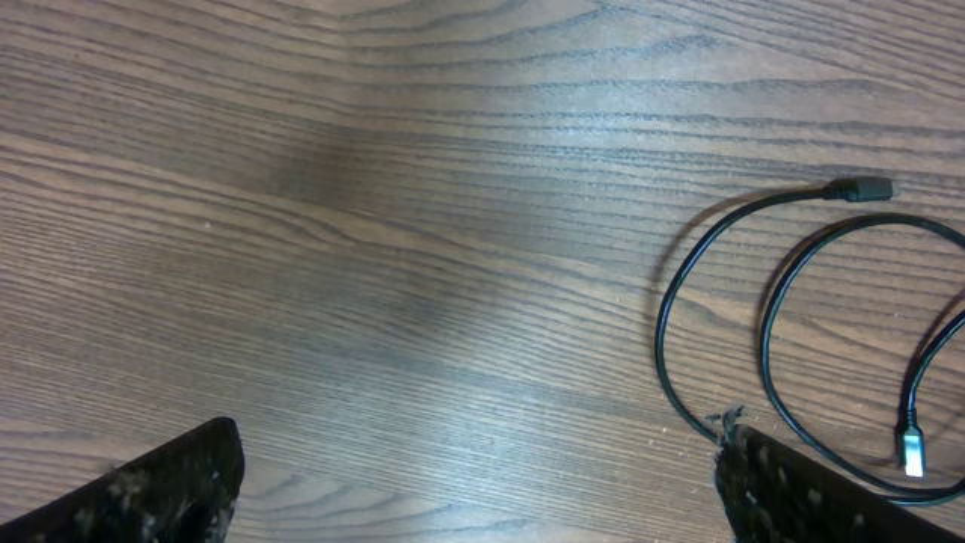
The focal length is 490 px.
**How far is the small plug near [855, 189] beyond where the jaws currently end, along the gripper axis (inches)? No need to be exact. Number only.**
7

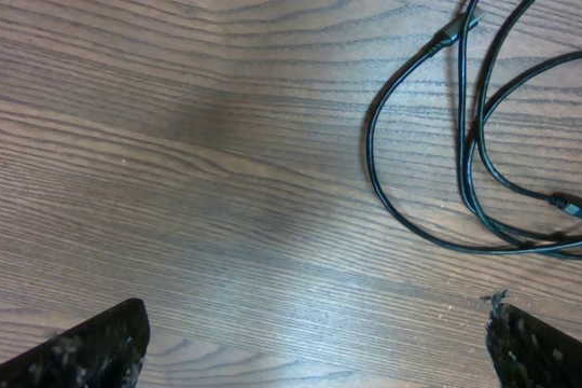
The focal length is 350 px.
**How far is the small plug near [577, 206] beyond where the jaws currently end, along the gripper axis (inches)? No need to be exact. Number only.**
6

